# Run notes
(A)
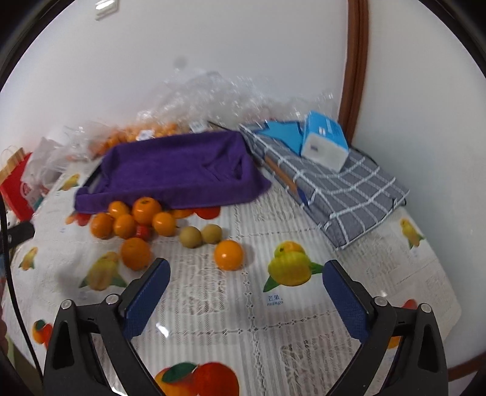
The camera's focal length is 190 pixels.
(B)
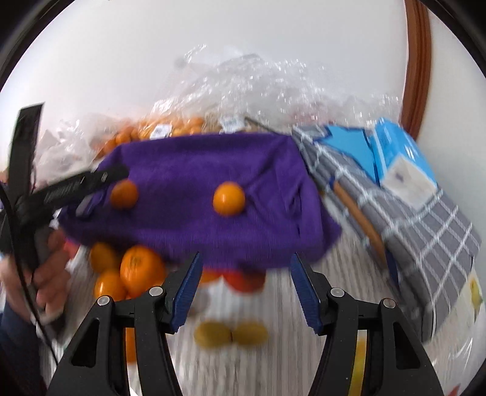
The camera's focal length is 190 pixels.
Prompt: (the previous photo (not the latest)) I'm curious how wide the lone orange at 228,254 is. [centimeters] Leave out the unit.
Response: 3.4

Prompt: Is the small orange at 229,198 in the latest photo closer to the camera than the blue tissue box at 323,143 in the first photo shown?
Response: yes

